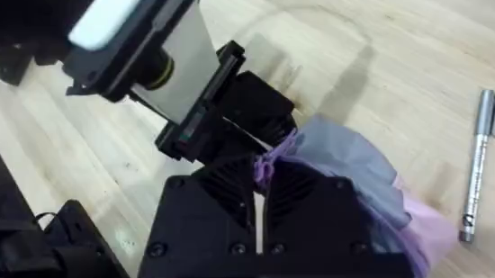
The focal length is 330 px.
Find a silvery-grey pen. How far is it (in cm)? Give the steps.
Pixel: (477, 163)
Edges: (466, 241), (490, 89)
Size in the image = √((490 - 466)² + (241 - 89)²) = 154 px
True size ≈ 14.2 cm
Distance from the camera = focal length × true size / size in the image = 330 × 14.2 / 154 = 30.4 cm
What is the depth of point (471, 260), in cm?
28.7
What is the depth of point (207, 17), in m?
0.47
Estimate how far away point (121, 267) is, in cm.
41.3
